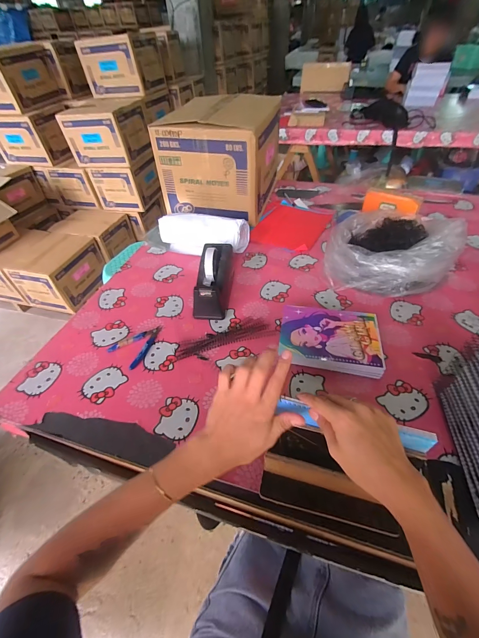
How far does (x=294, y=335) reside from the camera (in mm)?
613

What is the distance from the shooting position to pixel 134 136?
6.773 ft

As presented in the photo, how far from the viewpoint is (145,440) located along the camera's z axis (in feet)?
1.68

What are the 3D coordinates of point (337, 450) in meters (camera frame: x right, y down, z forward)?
(0.109, 0.146, 0.324)

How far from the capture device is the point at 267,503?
0.44 m

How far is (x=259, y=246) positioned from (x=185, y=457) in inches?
27.87

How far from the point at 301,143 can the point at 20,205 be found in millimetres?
2079

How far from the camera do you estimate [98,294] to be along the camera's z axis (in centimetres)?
80.5

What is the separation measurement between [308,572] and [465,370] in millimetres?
422

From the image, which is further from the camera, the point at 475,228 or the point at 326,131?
the point at 326,131

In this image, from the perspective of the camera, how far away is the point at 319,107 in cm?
193.6

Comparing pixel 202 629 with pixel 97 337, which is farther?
pixel 97 337

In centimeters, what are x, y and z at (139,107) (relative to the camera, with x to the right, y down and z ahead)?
(-70.3, -148.0, 204.6)

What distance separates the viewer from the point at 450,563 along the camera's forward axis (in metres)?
0.27

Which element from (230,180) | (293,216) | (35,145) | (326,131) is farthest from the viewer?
(35,145)

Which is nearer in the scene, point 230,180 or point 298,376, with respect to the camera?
point 298,376

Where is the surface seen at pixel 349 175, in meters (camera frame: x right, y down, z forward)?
(0.847, -1.111, 2.253)

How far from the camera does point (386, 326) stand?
67.6 cm

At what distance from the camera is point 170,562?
1.10 meters

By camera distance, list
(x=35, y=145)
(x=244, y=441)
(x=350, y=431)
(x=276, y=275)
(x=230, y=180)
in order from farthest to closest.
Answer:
1. (x=35, y=145)
2. (x=230, y=180)
3. (x=276, y=275)
4. (x=244, y=441)
5. (x=350, y=431)

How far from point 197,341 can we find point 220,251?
252 millimetres

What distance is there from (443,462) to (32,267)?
7.126 feet

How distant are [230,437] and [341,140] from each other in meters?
2.17
